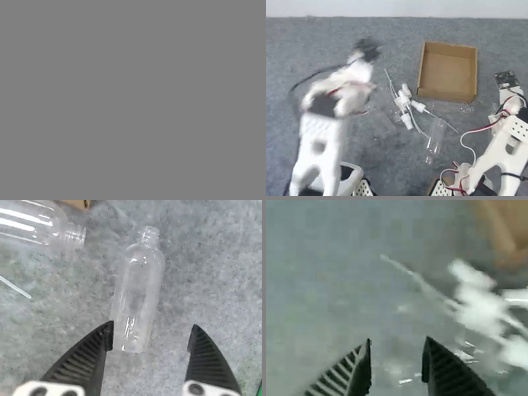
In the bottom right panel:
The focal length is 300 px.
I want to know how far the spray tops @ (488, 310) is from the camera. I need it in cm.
27.8 centimeters

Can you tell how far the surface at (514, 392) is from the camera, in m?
0.252 meters

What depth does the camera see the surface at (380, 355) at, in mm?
290 millimeters

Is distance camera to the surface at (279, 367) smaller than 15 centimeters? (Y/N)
N

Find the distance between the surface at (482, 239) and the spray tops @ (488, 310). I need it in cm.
7.7 centimeters

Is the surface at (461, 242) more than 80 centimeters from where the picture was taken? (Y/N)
N

